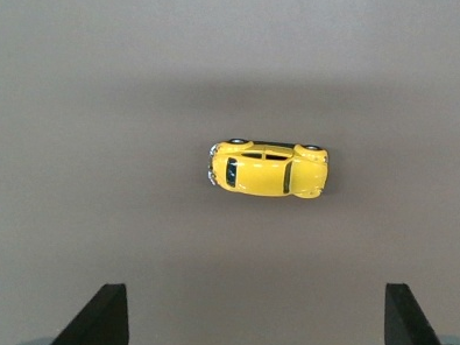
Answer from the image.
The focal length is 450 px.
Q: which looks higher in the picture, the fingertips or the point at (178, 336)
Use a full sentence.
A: In the picture, the fingertips appear higher than the point at (178, 336).
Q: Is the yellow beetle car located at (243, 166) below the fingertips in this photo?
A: No.
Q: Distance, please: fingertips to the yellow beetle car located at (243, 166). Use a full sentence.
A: From the end effector fingertips to the yellow beetle car located at (243, 166) it is 23.0 centimeters.
